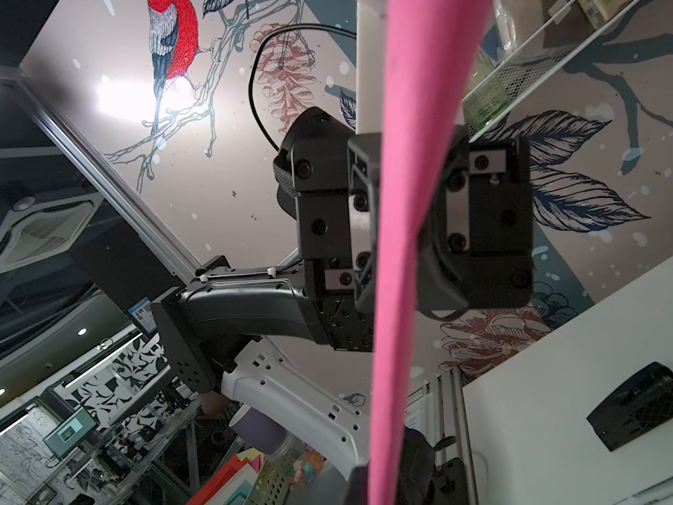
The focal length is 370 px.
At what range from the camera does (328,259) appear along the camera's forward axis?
0.170 m

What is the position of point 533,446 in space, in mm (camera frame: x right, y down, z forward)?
(256, 234, 439)

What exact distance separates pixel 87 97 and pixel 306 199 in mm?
763

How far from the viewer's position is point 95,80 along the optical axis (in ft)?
2.392

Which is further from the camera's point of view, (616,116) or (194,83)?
(194,83)

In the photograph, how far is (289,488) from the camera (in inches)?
32.08

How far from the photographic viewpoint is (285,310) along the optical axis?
0.317 metres

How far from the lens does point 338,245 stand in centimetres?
16.5

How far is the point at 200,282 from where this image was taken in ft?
1.257

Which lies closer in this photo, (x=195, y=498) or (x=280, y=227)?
(x=280, y=227)

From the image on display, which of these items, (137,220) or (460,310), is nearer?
(460,310)

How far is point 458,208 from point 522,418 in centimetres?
47.6

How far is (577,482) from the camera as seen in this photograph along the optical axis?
0.362 metres

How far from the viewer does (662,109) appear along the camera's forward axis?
0.532 metres

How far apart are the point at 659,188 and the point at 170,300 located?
2.393 ft

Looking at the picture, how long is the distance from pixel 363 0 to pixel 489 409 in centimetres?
57.0

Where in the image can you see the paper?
(413, 178)

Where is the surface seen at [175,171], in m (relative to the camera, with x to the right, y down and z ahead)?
(-0.303, -0.143, 0.748)
